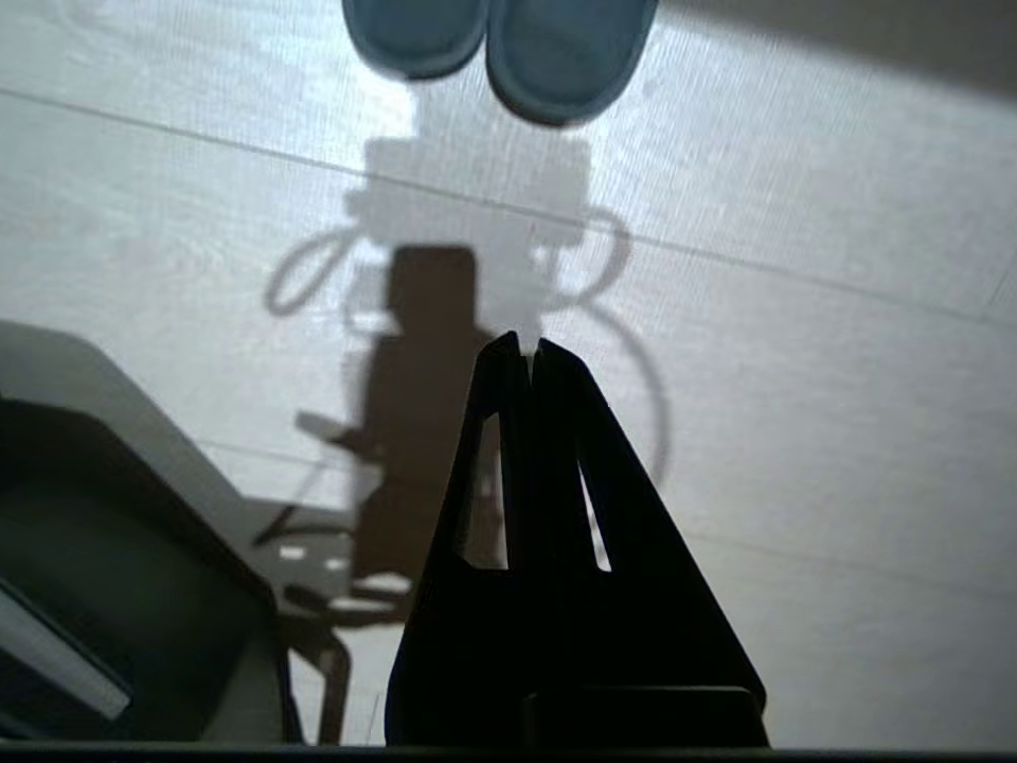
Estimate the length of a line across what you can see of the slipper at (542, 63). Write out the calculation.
Physical span ≈ 7.7 cm
Endpoints: (487, 63), (637, 63)
Span in the image = 637 - 487 = 150 px
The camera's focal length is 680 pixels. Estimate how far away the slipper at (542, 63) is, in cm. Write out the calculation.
Depth = focal length × physical span / span in the image = 680 × 7.7 / 150 = 34.9 cm
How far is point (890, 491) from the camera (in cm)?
47.9
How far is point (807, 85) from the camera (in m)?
0.378
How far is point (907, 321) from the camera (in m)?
0.432
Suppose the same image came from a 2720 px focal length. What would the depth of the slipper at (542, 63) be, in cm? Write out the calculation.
Depth = focal length × physical span / span in the image = 2720 × 7.7 / 150 = 139.6 cm
